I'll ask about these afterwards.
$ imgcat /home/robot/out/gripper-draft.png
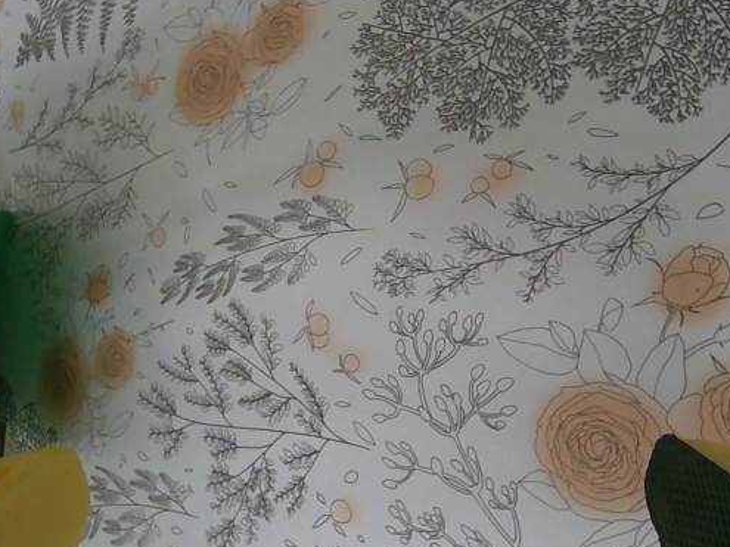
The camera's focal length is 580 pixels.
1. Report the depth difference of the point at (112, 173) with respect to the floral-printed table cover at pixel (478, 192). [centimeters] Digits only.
9.3
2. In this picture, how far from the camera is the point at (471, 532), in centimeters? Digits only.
19.3
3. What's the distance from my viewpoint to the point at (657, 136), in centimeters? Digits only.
17.1
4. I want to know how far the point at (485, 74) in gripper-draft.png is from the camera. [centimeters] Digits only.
19.8
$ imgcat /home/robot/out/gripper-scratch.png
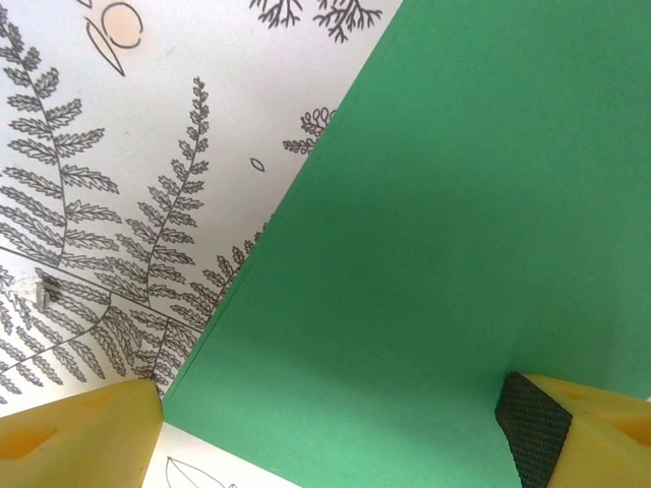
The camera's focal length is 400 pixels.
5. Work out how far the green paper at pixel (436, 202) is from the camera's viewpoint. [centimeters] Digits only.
8.0
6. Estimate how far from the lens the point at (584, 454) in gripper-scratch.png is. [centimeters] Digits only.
6.6
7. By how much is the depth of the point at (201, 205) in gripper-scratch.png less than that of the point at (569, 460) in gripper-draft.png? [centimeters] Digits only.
9.9
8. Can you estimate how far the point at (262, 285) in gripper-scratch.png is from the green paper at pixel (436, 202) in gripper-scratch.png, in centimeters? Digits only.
4.0
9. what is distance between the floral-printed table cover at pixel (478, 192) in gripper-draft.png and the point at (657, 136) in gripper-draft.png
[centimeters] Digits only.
5.7
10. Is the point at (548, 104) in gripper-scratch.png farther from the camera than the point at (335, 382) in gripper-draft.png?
no
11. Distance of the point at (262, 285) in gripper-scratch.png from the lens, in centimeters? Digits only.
8.5
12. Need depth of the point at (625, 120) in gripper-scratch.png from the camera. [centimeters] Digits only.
7.5
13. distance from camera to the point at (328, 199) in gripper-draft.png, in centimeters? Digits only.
22.7
